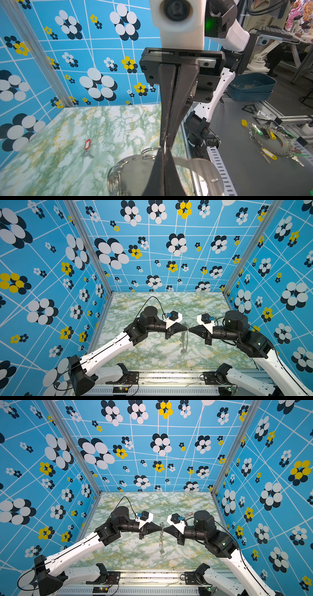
Question: Given point (222, 108) and point (104, 146), return the one farther from the camera.
Answer: Point (222, 108).

Question: Which is closest to the camera between point (162, 109) and point (234, 115)?
Answer: Point (162, 109).

Question: If you stretched a string from point (162, 109) straight to point (234, 115), how long would it be?
Answer: 659 mm.

Question: Between point (222, 108) and point (95, 88), how far is it?
Answer: 797 mm.

Question: Order point (51, 23) and point (206, 65) by distance to the camera: which is closest?
Answer: Point (206, 65).

